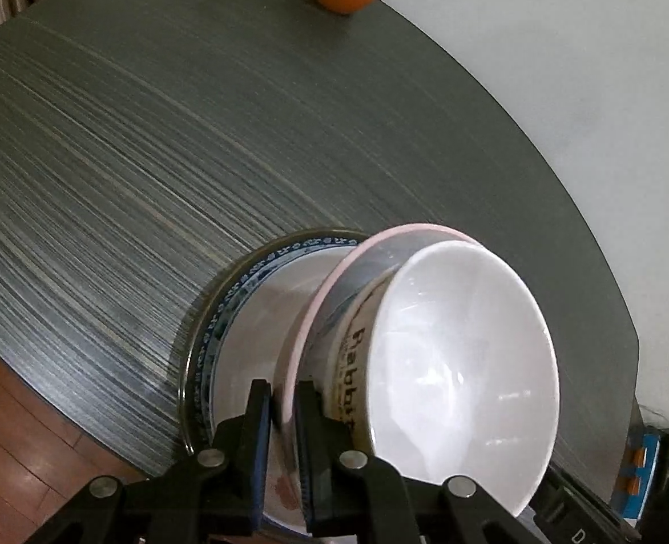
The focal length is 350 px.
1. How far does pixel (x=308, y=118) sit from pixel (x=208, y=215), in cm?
roughly 13.2 cm
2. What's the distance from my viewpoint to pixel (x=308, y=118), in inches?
11.1 in from the camera.
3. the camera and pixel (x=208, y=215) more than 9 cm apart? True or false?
True
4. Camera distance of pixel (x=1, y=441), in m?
Looks like 0.447 m.
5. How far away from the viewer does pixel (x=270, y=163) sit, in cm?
About 24.8 cm from the camera.
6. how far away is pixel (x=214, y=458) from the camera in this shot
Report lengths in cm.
About 7.3 cm from the camera.
